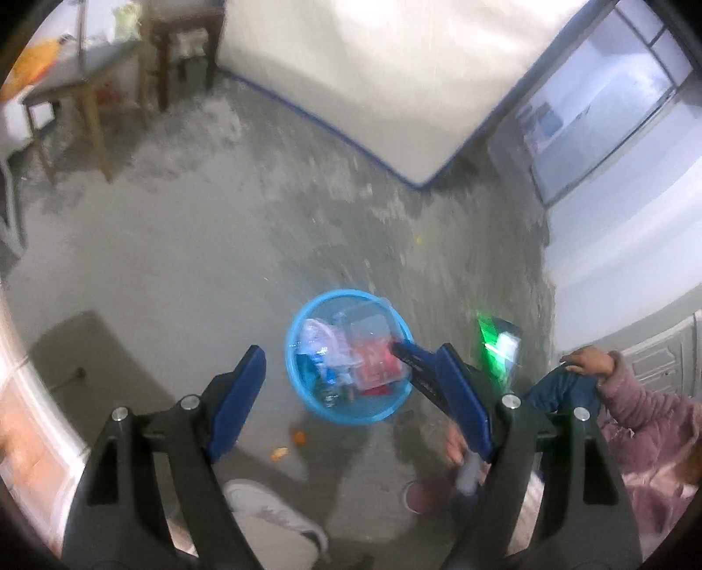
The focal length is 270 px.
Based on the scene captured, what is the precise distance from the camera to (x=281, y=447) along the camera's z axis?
51.6 centimetres

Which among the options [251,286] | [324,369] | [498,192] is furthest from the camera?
[498,192]

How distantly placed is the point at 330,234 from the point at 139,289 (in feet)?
1.905

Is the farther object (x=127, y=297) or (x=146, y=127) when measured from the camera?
(x=146, y=127)

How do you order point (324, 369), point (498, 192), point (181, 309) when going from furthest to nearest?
point (498, 192), point (181, 309), point (324, 369)

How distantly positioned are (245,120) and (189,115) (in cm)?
25.5

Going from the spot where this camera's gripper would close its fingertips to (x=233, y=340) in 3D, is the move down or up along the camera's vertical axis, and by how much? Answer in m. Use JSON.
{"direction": "down", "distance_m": 0.108}

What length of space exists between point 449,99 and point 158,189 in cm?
103.9

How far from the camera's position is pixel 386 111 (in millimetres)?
911

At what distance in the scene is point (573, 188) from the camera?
1.579m

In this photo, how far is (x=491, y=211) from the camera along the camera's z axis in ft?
4.374

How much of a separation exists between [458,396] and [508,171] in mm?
2349

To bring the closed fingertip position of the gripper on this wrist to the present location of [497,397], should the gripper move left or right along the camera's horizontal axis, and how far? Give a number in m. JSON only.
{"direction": "right", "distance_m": 0.052}

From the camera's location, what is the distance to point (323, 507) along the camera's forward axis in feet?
1.558

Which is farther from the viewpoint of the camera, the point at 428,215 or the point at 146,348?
the point at 428,215

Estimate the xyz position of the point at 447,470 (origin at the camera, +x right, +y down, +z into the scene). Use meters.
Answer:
(0.287, 0.572, 0.627)

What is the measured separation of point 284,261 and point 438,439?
26.86 inches

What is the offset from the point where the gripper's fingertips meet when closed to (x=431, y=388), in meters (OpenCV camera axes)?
(0.083, 0.079, 0.129)

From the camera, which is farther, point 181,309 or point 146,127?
point 146,127

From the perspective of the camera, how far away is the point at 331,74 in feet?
2.843

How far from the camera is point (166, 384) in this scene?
0.472 m

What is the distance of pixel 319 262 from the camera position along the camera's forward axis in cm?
76.3

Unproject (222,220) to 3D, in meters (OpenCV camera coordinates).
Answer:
(-0.372, -0.173, 0.698)

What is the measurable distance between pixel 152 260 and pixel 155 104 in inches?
31.78

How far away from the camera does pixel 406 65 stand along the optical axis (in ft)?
2.423

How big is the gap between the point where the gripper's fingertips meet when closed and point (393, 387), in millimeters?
414

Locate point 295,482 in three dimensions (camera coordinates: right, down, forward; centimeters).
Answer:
(-13.3, 46.8, 48.5)
